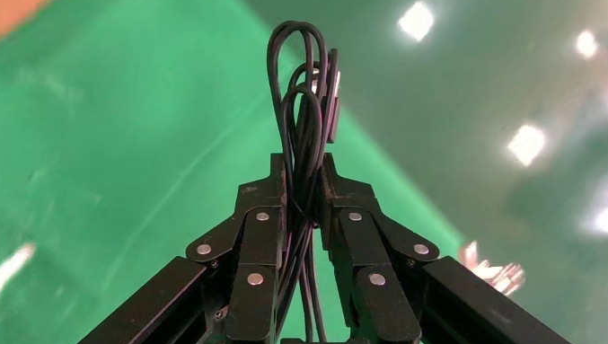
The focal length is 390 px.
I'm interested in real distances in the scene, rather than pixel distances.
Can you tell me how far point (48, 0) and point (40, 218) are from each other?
6.20 inches

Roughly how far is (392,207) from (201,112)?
0.188 meters

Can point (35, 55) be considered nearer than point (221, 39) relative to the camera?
Yes

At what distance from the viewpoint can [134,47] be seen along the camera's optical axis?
0.296 m

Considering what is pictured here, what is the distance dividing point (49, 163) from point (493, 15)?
1.446 ft

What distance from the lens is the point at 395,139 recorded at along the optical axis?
372 mm

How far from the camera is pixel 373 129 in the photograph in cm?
36.4

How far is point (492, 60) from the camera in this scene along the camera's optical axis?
16.46 inches

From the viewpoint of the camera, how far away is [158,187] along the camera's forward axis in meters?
0.295

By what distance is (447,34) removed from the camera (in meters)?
0.400

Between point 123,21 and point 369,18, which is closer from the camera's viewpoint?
point 123,21

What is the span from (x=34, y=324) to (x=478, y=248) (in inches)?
14.87

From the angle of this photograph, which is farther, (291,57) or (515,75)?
(515,75)

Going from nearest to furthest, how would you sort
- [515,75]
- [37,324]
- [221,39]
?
1. [37,324]
2. [221,39]
3. [515,75]

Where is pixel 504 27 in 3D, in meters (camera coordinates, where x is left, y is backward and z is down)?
(-0.213, -0.426, -0.154)

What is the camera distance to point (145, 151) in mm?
293

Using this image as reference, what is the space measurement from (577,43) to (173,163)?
1.540 ft

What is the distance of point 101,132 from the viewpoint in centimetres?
28.1

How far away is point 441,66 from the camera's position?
0.396 m

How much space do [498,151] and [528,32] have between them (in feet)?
0.462

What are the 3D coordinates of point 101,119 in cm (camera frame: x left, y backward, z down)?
(15.1, -28.2, -4.0)

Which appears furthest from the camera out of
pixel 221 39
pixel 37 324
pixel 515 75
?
pixel 515 75

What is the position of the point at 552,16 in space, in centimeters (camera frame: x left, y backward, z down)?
(-28.0, -45.3, -17.5)
